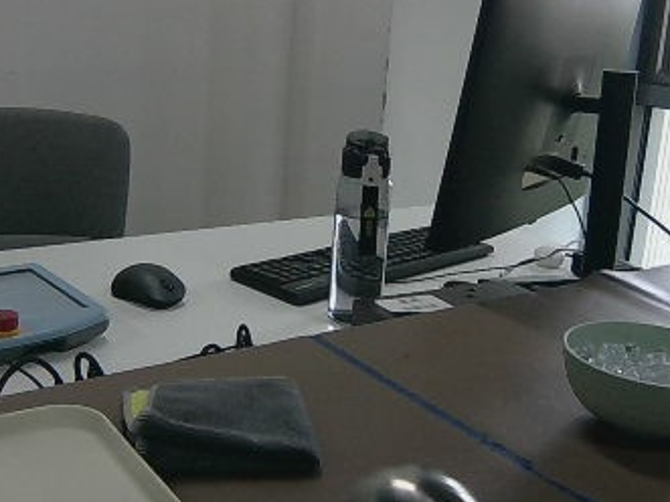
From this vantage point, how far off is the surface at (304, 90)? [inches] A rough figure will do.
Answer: 103 inches
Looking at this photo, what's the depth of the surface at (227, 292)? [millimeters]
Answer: 1254 millimeters
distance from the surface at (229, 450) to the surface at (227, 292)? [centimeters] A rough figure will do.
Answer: 66 centimeters
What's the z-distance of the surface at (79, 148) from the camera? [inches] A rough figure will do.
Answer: 73 inches
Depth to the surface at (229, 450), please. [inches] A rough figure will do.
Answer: 24 inches
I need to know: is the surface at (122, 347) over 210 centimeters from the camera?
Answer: No
